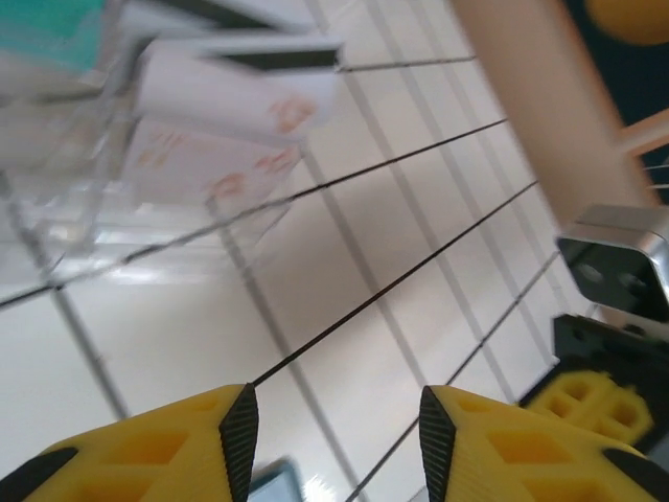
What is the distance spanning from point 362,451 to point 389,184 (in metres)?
0.231

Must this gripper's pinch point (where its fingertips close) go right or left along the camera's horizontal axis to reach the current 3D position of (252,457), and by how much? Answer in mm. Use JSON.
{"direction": "left", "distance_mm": 20}

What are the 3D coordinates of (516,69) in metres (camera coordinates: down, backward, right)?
(-0.277, -0.619, 0.278)

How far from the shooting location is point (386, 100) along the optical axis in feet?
1.412

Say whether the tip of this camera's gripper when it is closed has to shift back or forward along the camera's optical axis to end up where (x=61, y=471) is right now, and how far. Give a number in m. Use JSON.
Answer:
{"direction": "back", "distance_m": 0.036}

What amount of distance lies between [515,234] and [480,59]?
281 millimetres

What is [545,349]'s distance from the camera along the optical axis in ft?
1.577

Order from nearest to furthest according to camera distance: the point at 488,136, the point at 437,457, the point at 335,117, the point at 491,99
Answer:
1. the point at 437,457
2. the point at 335,117
3. the point at 488,136
4. the point at 491,99

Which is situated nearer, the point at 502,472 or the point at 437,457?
the point at 502,472

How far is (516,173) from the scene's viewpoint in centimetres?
57.1

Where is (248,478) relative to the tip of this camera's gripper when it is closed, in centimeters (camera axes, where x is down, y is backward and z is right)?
(1.4, 0.6, -2.0)

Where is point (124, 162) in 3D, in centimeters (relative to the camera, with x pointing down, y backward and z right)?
(-4.4, -19.9, -10.0)

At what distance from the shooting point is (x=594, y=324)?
0.205 m

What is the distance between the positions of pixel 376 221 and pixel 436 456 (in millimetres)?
295

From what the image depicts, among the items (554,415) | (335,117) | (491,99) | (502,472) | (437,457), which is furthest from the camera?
(491,99)

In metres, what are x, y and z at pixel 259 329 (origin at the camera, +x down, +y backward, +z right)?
(0.050, -0.269, -0.047)

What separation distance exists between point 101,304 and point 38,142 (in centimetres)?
9.4

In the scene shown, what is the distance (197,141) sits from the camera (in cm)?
20.1

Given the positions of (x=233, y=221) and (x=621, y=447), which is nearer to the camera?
(x=621, y=447)

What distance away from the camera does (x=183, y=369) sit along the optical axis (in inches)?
9.16

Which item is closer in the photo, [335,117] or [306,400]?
[306,400]

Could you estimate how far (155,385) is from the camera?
22.2 cm

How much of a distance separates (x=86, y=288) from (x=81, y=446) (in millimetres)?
176

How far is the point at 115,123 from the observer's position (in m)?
0.181

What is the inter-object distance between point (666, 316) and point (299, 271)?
0.209 m

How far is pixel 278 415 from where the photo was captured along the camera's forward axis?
0.851ft

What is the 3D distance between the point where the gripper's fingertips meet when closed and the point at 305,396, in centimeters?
19.2
